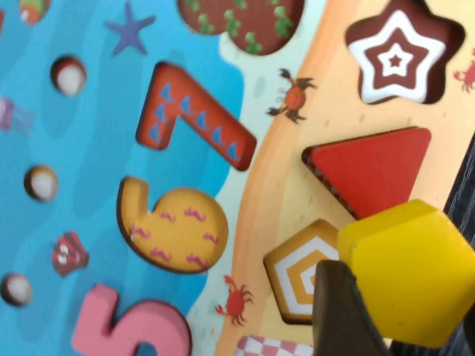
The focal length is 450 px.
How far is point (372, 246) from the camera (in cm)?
11.1
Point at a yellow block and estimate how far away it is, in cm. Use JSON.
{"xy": [411, 262], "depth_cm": 11.2}
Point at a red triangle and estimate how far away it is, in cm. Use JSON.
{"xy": [369, 172], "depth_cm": 14.4}
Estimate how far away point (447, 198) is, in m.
0.159
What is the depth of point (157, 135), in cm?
16.1
